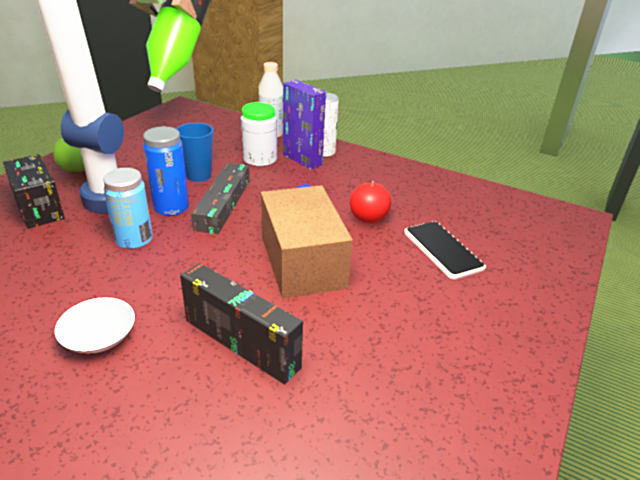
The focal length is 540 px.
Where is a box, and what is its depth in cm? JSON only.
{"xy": [34, 191], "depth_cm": 92.7}
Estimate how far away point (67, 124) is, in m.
0.925
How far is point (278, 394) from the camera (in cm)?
68.5
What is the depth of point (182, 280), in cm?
73.5
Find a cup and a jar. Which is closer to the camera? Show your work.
Cup: at (197, 150), depth ≈ 106.3 cm
Jar: at (127, 207), depth ≈ 86.6 cm
Comparison: 86.6 < 106.3
Answer: jar
